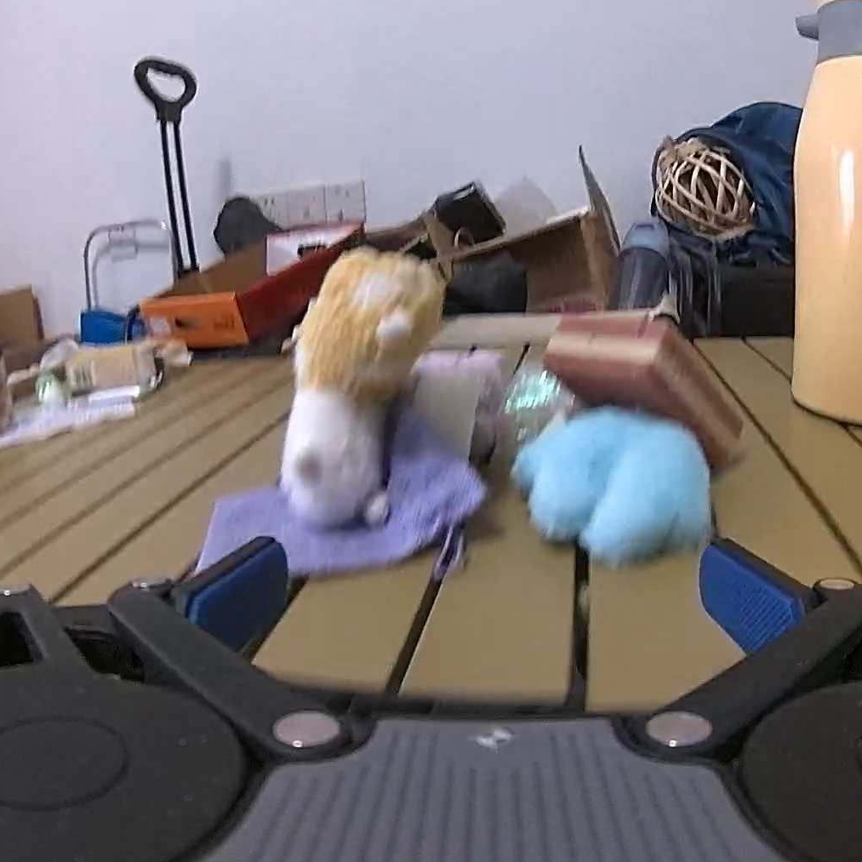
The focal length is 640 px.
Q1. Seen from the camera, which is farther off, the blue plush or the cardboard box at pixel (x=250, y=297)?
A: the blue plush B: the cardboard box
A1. B

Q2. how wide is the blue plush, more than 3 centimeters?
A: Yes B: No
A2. A

